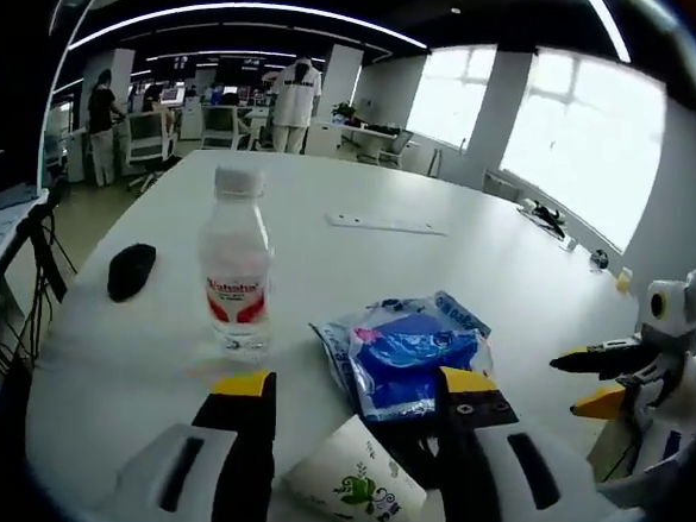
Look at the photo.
<question>Compare the surface at (478,163) with the white counter at pixel (468,275): which one is closer to the camera?</question>
<answer>the white counter at pixel (468,275)</answer>
<question>Tell me the distance from the viewpoint to the surface at (374,119). Measure in millimeters. A rough figure will do.</question>
<answer>5231 mm</answer>
<question>Are the camera and the blue plastic bag at pixel (407,354) more than 500 mm apart?</question>
<answer>no</answer>
<question>Measure the surface at (157,194) to the blue plastic bag at pixel (407,354), straight line. Measure in millimeters. A rough figure will do.</question>
<answer>602 mm</answer>
<question>Can you see whether the surface at (514,131) or the white power strip at pixel (387,226) is farther from the camera?</question>
<answer>the surface at (514,131)</answer>
